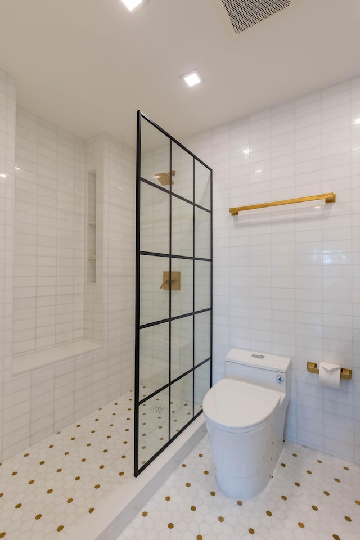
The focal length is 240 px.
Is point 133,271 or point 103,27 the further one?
point 133,271

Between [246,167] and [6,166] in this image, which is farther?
[246,167]

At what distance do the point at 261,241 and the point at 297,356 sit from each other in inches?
36.2

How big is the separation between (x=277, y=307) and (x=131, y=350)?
5.32 feet

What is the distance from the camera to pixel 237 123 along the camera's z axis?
2.13 metres

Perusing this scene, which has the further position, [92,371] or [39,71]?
[92,371]

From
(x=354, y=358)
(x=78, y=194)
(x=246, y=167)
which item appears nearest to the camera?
(x=354, y=358)

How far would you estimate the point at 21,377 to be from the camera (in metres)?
1.72

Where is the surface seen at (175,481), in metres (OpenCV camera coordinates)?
(-0.03, 1.29, 1.49)

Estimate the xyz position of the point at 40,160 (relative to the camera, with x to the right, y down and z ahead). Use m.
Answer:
(-1.24, -0.98, 2.18)

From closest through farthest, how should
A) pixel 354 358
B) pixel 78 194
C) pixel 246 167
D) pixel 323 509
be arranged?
pixel 323 509, pixel 354 358, pixel 246 167, pixel 78 194

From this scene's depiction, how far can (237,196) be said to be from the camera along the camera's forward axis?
2129mm

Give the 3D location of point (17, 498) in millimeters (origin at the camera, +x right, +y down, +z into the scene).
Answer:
(-895, 1260, 1345)

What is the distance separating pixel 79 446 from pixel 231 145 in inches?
106

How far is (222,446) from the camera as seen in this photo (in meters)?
1.34

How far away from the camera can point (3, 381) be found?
1608 millimetres

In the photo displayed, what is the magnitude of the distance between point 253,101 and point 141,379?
2.16 meters

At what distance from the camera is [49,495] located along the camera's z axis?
1.36 m

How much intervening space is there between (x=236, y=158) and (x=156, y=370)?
1837 mm

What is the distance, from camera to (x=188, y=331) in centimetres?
191

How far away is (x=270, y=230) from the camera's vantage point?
196 cm

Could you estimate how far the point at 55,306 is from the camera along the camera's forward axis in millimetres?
2260

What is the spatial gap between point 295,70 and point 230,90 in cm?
43
